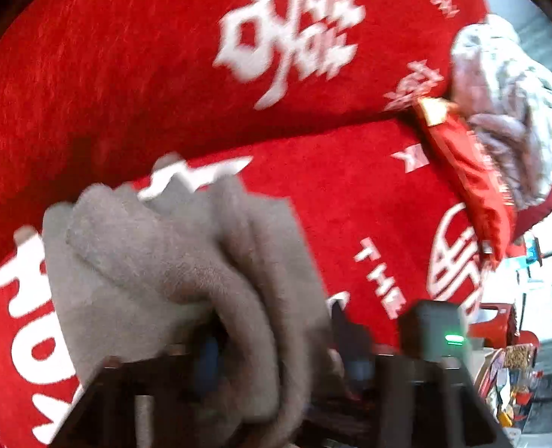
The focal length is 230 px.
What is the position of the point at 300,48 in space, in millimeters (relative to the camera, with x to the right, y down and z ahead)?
(22, -173, 180)

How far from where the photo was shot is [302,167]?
31.9 centimetres

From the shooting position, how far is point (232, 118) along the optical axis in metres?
0.220

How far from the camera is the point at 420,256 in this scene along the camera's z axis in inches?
13.26

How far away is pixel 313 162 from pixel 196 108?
19.9cm

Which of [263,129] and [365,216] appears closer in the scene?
[263,129]

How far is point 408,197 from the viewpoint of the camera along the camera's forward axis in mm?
378

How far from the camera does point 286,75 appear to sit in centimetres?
20.1

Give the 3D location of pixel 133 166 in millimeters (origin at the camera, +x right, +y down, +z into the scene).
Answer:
(-139, -59, 193)

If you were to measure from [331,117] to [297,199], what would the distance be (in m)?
0.143

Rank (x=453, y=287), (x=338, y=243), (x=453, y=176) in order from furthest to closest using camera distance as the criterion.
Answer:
(x=453, y=176) > (x=453, y=287) > (x=338, y=243)

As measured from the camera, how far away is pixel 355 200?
33.4 centimetres

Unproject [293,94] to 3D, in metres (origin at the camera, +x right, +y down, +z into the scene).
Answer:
(0.018, -0.145, 0.230)

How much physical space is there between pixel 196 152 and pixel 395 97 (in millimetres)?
358

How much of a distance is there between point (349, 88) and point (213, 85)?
0.198 m

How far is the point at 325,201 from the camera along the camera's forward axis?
31.0cm

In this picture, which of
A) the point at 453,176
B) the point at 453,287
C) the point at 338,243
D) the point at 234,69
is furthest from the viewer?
the point at 453,176

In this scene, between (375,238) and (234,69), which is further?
(375,238)

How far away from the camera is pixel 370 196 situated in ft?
1.151

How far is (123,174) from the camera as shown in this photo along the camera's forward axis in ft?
0.634

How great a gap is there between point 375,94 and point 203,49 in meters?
0.290

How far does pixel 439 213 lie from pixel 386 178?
0.145 m
